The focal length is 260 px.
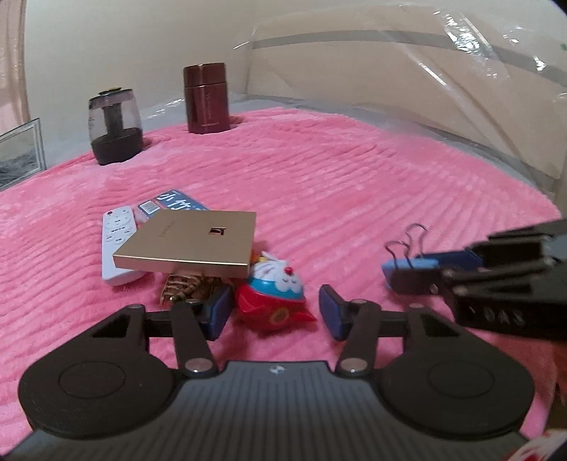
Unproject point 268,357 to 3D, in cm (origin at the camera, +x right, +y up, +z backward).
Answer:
(-0.5, -8.0, -14.5)

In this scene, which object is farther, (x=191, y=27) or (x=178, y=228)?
(x=191, y=27)

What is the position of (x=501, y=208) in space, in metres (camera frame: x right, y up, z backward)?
(0.343, 0.025, -0.297)

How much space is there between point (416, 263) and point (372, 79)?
0.936m

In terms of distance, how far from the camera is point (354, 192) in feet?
1.084

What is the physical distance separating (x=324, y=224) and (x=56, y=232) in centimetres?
32.3

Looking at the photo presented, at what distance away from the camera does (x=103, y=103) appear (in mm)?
422

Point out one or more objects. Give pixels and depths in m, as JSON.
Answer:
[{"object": "tilted gold box", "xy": [191, 245], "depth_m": 0.164}]

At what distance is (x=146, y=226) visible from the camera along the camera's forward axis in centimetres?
18.3

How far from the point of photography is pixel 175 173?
0.377 meters

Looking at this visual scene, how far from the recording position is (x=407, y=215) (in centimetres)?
28.6

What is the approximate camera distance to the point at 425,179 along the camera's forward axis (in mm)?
374

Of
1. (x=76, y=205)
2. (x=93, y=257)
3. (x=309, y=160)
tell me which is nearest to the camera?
(x=93, y=257)

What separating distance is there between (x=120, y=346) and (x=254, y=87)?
1.554 m

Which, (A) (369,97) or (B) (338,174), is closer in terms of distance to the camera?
(B) (338,174)

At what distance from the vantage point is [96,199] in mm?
303

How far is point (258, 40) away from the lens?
1.248 metres

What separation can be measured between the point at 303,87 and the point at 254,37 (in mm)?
549
